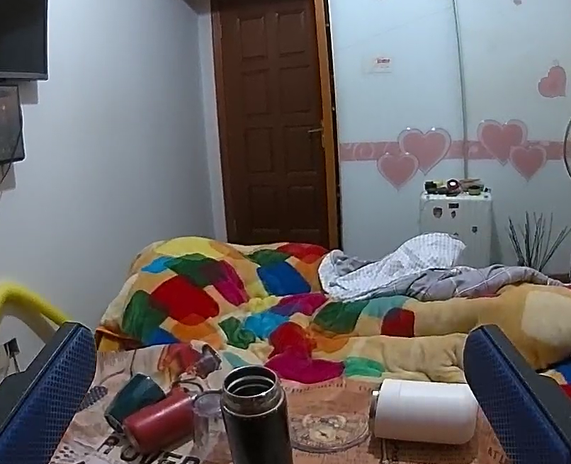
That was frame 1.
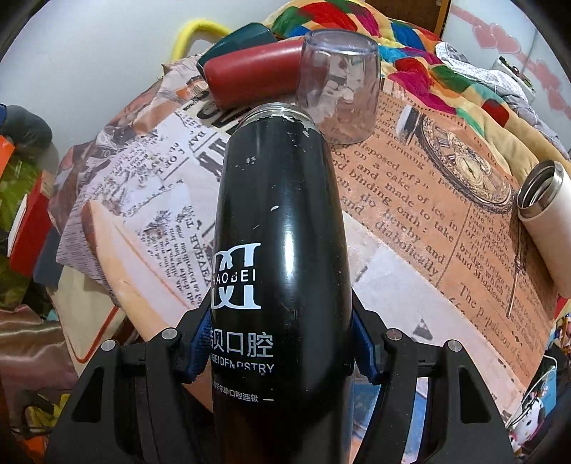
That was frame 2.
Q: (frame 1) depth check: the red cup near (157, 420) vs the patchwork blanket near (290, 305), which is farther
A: the patchwork blanket
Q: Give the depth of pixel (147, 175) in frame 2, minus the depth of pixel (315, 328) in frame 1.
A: -0.888 m
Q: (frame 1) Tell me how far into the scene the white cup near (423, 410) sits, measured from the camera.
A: 0.509 m
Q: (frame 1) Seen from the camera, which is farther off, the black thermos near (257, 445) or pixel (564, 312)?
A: pixel (564, 312)
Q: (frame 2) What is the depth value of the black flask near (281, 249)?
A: 0.074 m
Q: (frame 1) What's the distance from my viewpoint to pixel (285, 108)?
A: 3.023 m
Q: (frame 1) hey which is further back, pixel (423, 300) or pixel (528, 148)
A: pixel (528, 148)
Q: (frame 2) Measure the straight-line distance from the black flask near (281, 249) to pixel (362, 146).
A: 0.139 m
